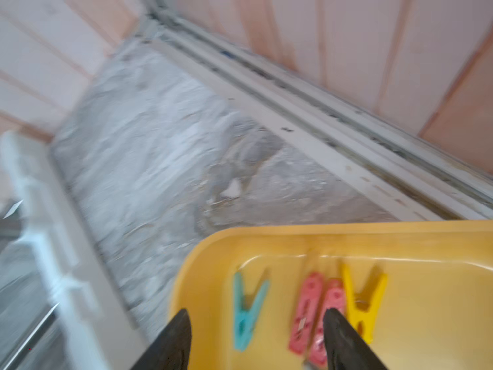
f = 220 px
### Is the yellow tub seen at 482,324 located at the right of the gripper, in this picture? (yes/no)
yes

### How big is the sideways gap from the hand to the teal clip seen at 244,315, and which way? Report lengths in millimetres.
Maybe 14 mm left.

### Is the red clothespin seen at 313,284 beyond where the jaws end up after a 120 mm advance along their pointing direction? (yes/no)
no

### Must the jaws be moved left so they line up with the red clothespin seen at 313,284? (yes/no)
no

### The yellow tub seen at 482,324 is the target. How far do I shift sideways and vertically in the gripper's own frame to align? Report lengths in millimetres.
You'd move 146 mm right and 48 mm down.

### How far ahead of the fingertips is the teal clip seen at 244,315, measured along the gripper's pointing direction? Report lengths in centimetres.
Still 6.3 cm.

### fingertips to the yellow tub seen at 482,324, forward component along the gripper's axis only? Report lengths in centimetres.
Approximately 3.4 cm.

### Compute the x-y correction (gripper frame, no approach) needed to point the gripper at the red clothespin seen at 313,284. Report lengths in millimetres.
Go 41 mm right and 48 mm down.

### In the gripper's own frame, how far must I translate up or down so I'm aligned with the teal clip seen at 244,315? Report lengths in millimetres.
It's 82 mm down in the gripper's frame.

